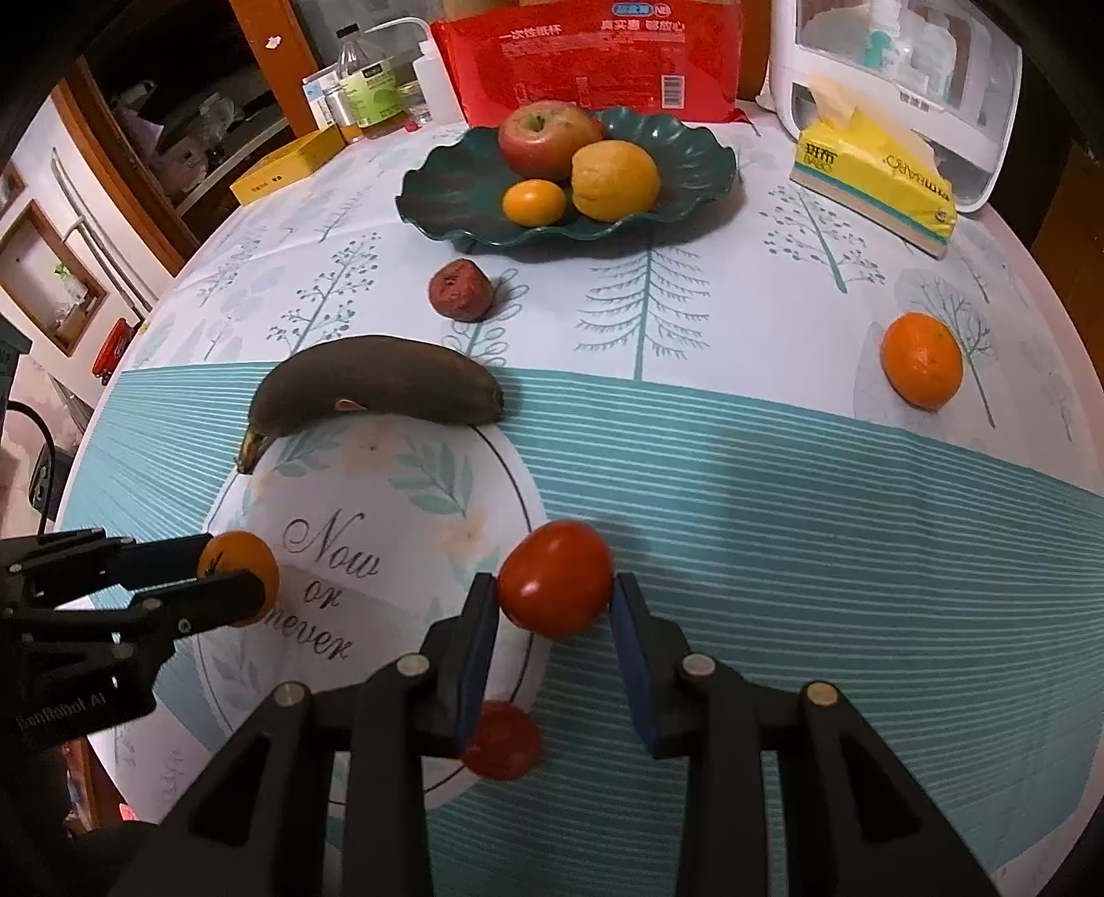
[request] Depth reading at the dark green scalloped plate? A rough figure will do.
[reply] 25 centimetres
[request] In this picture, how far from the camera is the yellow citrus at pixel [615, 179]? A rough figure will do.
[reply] 18 centimetres
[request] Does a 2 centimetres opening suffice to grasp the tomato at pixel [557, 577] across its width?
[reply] no
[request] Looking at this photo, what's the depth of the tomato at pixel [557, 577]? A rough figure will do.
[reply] 11 centimetres
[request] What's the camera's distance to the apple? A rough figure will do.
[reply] 20 centimetres
